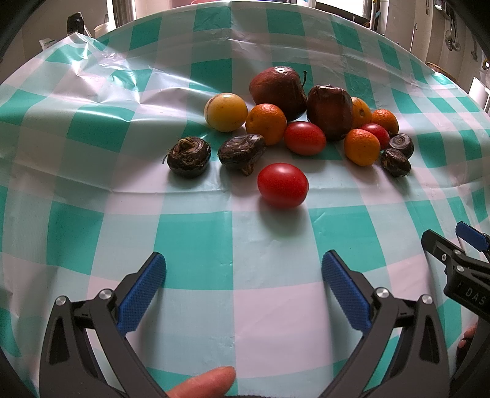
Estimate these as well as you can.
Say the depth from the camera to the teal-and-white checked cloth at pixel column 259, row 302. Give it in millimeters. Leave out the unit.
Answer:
99
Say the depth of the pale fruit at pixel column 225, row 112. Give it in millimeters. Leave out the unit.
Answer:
170
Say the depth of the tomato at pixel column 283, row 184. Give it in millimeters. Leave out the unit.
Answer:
120
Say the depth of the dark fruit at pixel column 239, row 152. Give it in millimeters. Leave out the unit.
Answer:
137
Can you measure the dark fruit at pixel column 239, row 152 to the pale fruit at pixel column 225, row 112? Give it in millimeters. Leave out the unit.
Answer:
63
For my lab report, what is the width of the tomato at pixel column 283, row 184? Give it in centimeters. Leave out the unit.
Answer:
3.5
